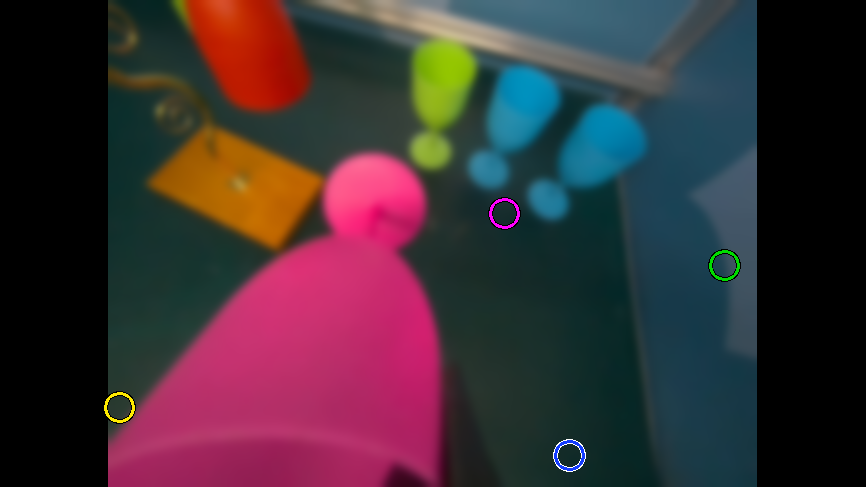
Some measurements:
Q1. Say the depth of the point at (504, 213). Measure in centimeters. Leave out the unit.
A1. 46.1

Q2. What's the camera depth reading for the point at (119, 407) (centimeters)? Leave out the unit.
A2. 32.6

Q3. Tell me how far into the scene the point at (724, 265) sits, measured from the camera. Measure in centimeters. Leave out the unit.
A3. 36.2

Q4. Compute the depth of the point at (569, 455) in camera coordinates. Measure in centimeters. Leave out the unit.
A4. 36.3

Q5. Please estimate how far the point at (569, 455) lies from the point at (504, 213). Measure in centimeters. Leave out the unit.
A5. 31.8

